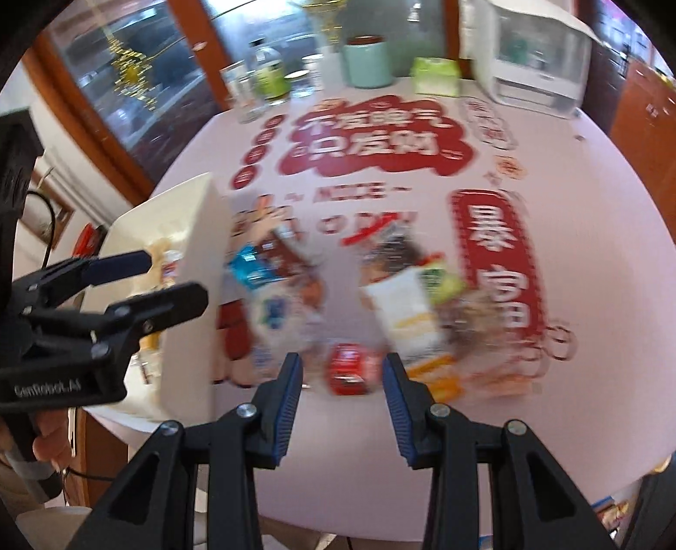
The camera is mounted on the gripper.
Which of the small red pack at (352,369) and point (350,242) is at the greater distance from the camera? point (350,242)
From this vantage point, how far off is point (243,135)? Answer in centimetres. 52.8 cm
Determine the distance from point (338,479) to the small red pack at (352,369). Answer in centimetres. 10.8 cm
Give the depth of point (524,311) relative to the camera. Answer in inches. 8.7 in
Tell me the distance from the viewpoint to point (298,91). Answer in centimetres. 57.2 cm
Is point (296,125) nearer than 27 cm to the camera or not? nope
